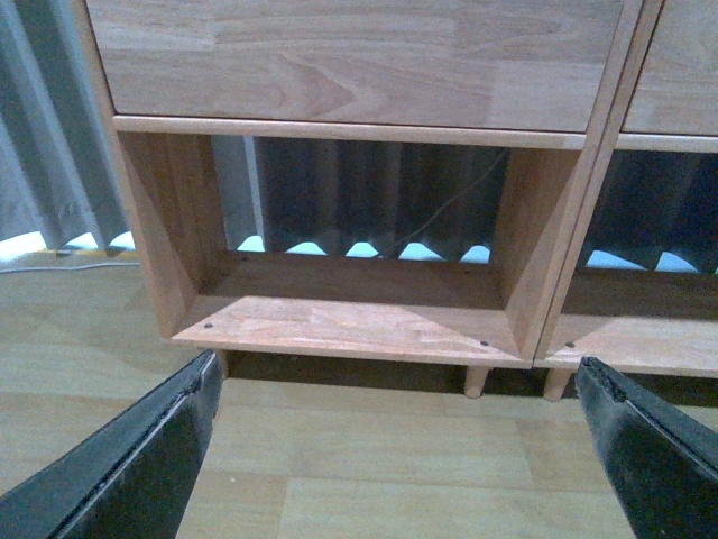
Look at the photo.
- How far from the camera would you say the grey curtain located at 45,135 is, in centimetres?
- Roughly 98.7 centimetres.
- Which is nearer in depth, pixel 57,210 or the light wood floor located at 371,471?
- The light wood floor located at 371,471.
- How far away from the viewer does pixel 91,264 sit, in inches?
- Roughly 43.6 inches.
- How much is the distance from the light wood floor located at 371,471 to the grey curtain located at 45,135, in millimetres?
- Roughly 990 millimetres.
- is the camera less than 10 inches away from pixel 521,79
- No.
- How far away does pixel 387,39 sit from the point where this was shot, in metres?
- Roughly 0.462 metres.
